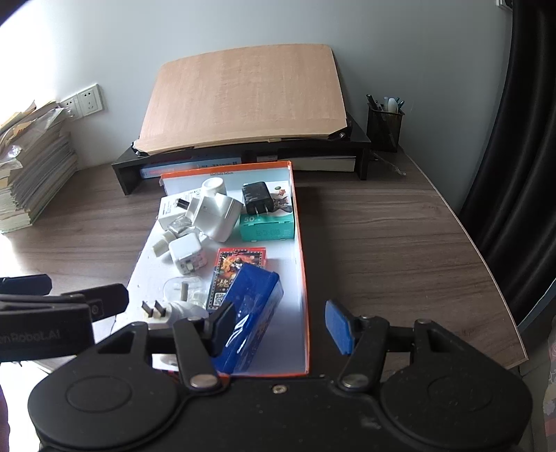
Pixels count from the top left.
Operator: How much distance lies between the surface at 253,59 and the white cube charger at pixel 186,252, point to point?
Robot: 0.422m.
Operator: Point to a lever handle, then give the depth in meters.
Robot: No lever handle in view.
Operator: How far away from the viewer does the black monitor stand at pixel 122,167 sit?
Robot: 0.437m.
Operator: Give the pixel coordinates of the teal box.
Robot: 268,226
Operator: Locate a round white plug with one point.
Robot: 167,309
